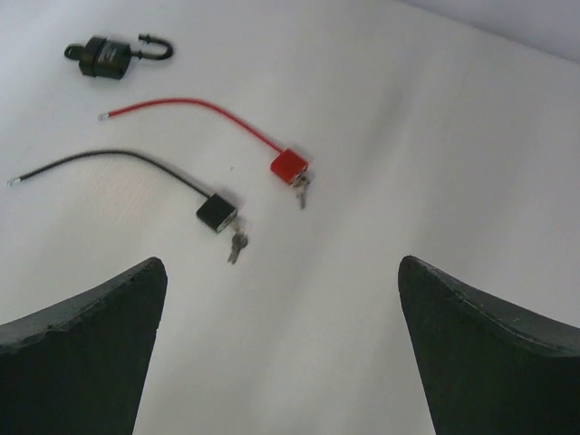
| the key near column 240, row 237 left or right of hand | left |
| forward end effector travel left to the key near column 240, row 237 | 6.8 inches |
